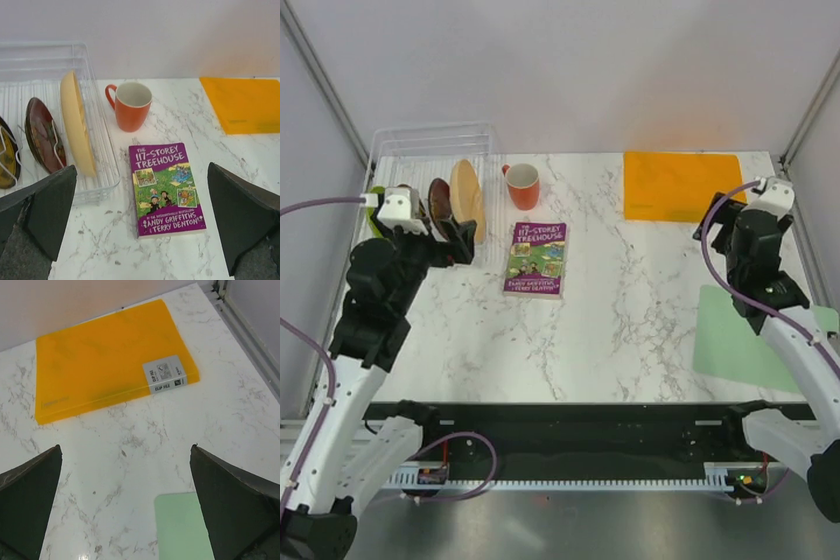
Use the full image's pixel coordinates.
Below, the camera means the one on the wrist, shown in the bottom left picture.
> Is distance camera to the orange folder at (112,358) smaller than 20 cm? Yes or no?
No.
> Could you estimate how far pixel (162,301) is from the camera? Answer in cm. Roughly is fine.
53
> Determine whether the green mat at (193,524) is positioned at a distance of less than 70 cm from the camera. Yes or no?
Yes.
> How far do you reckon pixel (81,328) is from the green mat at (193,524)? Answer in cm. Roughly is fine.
47
